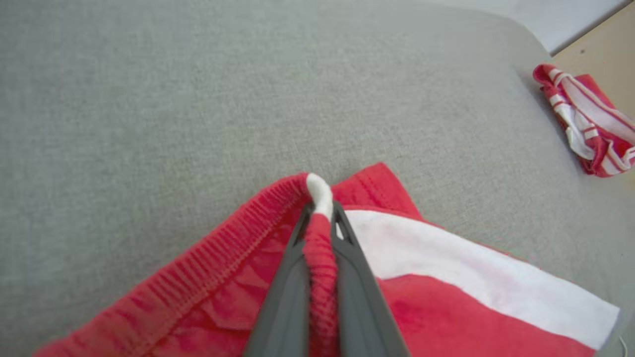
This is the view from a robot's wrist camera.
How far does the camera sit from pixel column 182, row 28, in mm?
159
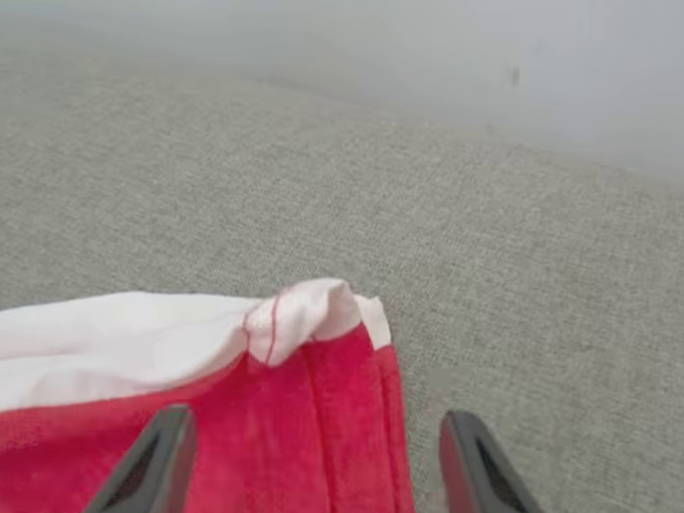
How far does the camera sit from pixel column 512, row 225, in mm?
211
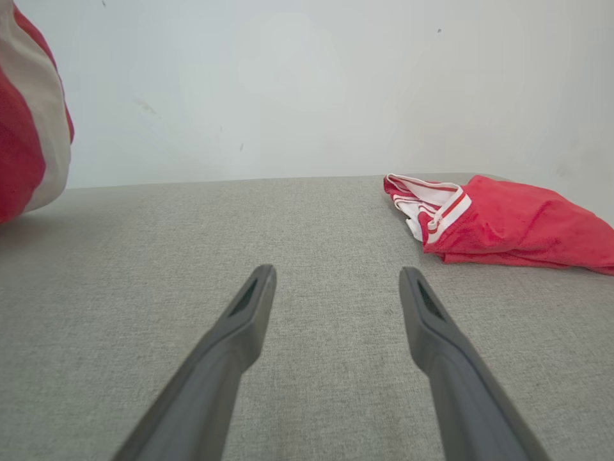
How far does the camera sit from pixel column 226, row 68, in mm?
569
